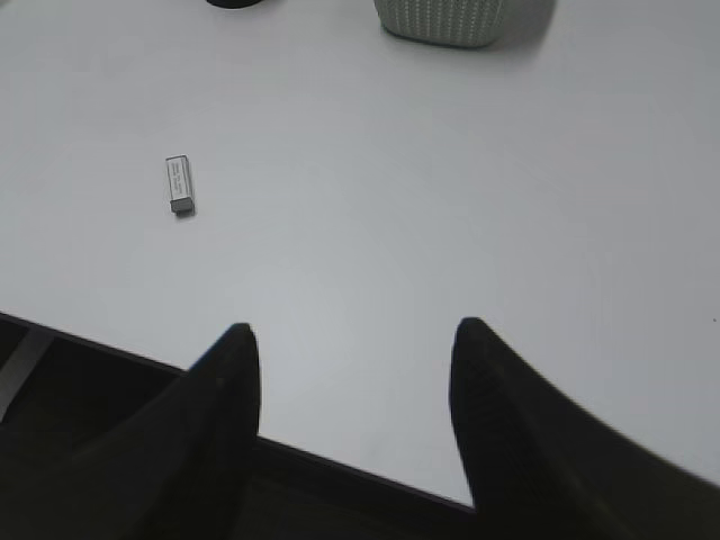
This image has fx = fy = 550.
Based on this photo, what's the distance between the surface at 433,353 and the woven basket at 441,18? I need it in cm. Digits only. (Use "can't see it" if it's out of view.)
30.9
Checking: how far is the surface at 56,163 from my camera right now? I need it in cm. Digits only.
46.0
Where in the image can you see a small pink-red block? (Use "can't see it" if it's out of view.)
can't see it
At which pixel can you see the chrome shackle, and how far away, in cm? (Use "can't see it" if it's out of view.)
can't see it
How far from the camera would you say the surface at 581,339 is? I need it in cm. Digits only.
35.8
